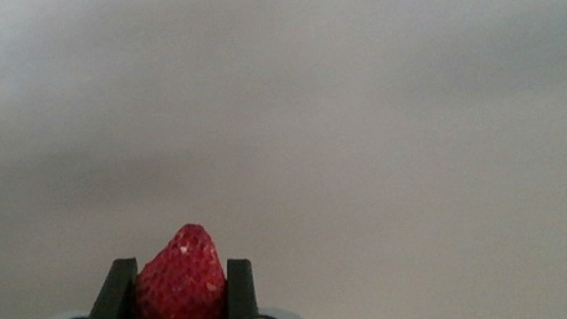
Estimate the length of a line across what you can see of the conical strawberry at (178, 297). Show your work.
Physical size: about 2.5 cm
Opposite edges: (134, 298), (226, 296)
Size in pixels = sqrt((226 - 134)^2 + (298 - 296)^2) = 92 px
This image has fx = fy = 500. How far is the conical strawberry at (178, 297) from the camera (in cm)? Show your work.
Distance from the camera = focal length * physical size / size in pixels = 500 * 2.5 / 92 = 13.6 cm
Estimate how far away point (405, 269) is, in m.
0.366
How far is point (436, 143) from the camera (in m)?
0.334
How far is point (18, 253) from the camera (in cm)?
39.4
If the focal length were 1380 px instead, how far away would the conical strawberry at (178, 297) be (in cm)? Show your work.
Distance from the camera = focal length * physical size / size in pixels = 1380 * 2.5 / 92 = 37.5 cm
